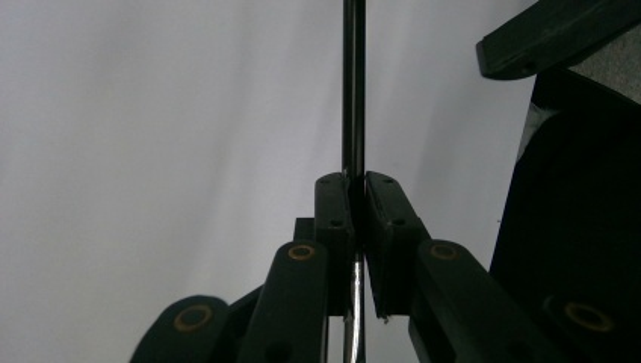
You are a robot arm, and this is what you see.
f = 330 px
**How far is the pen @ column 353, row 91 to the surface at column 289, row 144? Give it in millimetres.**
107 mm

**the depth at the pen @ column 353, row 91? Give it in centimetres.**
It's roughly 8.9 cm from the lens.

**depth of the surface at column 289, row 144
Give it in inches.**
Maybe 7.6 in.

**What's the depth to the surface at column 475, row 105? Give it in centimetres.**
I'd estimate 20.4 cm.

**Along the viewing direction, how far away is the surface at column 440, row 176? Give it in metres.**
It's about 0.199 m away.

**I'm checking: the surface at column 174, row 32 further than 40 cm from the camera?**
no

